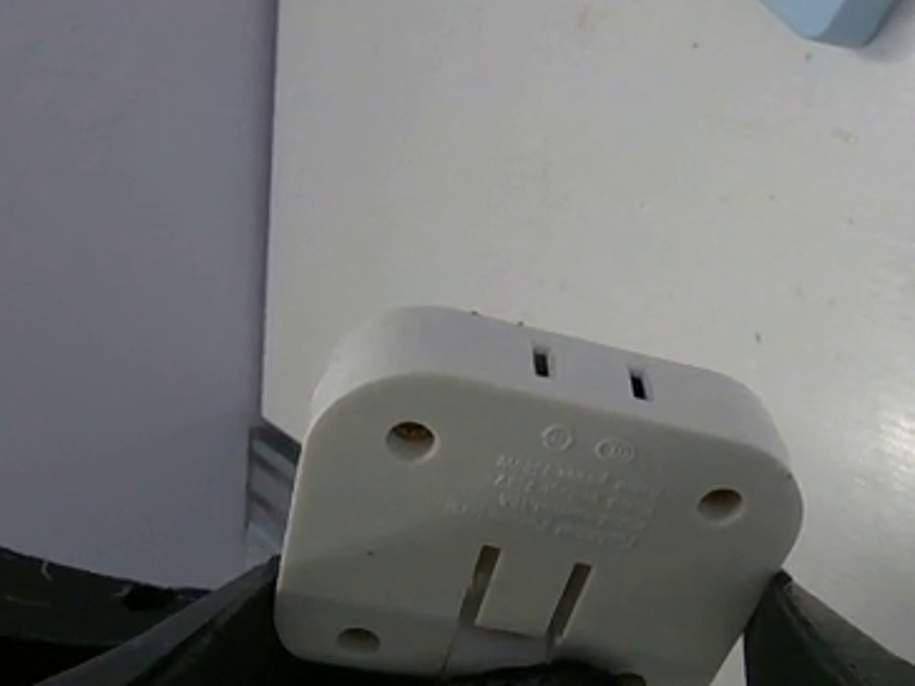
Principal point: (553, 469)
Question: so where's the white adapter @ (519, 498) relative to the camera? x, y, z please, in centimetres, axes x right, y down, z forward.
Answer: [-0.4, 0.4, 12.5]

